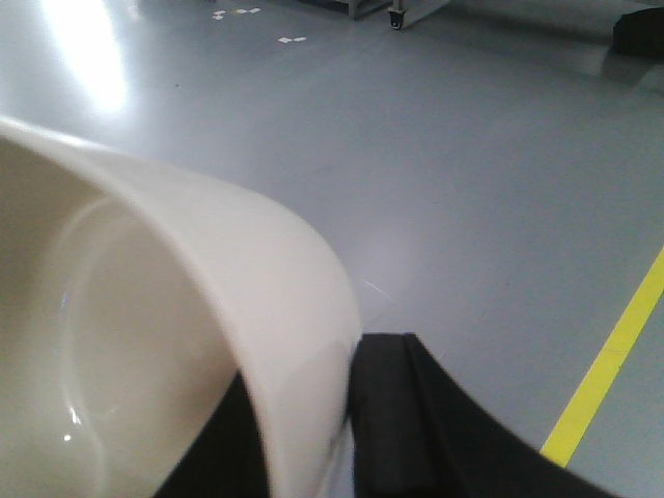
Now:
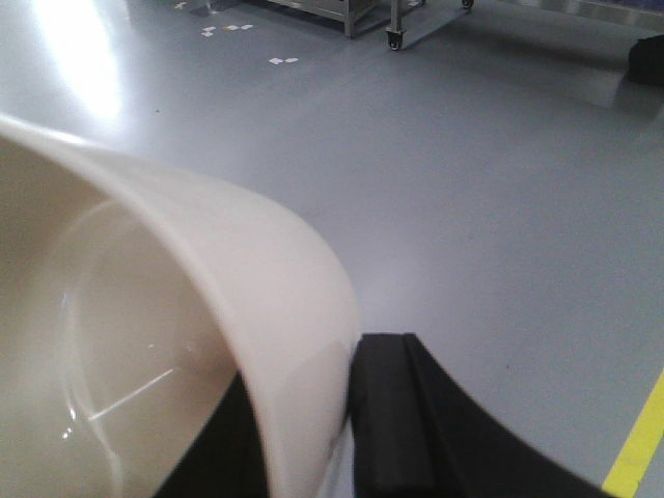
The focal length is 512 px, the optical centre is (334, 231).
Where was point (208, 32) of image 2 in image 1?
[218, 15]
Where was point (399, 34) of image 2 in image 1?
[401, 14]
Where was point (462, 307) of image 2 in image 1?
[464, 249]
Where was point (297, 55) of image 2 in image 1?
[304, 35]
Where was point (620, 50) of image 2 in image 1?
[605, 25]
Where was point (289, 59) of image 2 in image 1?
[298, 38]
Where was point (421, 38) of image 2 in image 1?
[419, 18]
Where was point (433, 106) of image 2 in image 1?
[432, 78]
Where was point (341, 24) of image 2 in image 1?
[346, 6]
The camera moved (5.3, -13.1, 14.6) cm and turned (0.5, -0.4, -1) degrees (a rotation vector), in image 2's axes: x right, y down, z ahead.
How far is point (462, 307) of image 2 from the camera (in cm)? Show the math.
Same point in image 1: (464, 249)
Lens distortion: small
Corrected for the turn = (464, 249) rotated by (-0.5, 0.4, 1) degrees = (467, 256)
Shift in y = 256 - 307 = -51 px
Pixels from centre = 256 - 231 = 25 px
Depth = (focal length * move down - pixels from centre * move ahead) / shift = (512 * (-13.1) - 25 * 14.6) / (-51) = (-6707.2 - 365) / (-51) = -7072.2 / (-51) = 138.7 cm
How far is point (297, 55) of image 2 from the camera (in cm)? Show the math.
Same point in image 1: (304, 35)
Lens distortion: small
Corrected for the turn = (304, 35) rotated by (-0.5, 0.4, 1) degrees = (311, 40)
Shift in y = 40 - 55 = -15 px
Pixels from centre = 40 - 231 = -191 px
Depth = (focal length * move down - pixels from centre * move ahead) / shift = (512 * (-13.1) - (-191) * 14.6) / (-15) = (-6707.2 - (-2788.6)) / (-15) = -3918.6 / (-15) = 261.2 cm
